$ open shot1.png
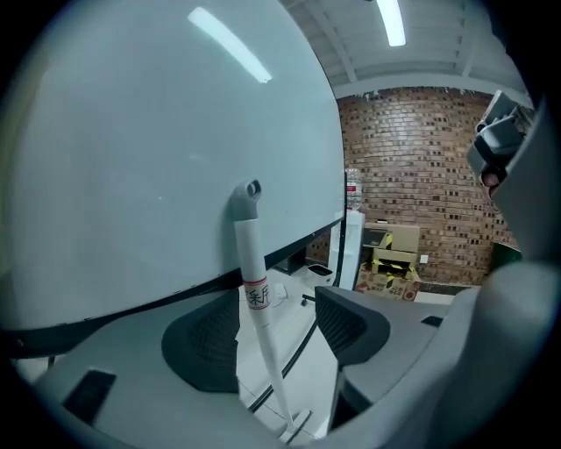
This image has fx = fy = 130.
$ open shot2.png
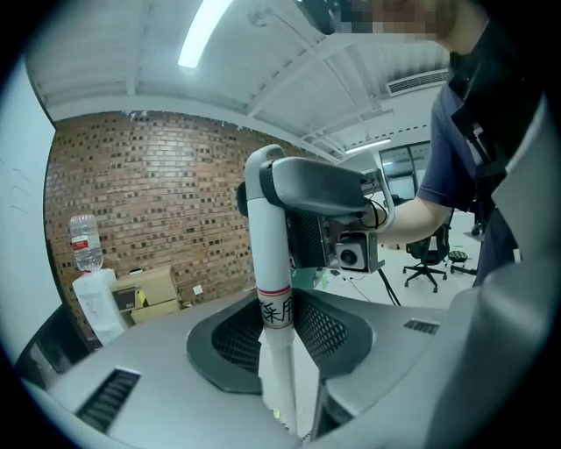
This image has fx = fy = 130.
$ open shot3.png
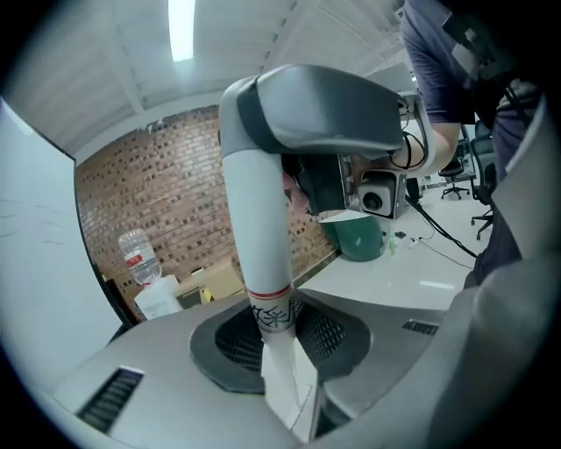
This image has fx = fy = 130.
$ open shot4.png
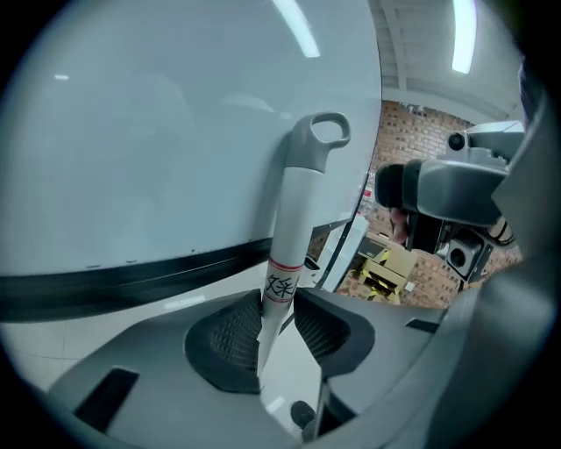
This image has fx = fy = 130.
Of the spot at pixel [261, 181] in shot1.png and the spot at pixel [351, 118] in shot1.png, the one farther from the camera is the spot at pixel [351, 118] in shot1.png.
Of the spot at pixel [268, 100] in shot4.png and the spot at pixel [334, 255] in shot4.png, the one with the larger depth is the spot at pixel [334, 255] in shot4.png.
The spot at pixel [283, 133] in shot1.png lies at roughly one hundred sixty-eight millimetres from the camera.
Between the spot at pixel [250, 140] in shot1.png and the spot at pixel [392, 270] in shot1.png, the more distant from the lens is the spot at pixel [392, 270] in shot1.png.
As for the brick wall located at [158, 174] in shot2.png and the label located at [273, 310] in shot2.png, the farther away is the brick wall.
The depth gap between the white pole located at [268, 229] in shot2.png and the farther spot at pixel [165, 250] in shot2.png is nine hundred sixty-one millimetres.
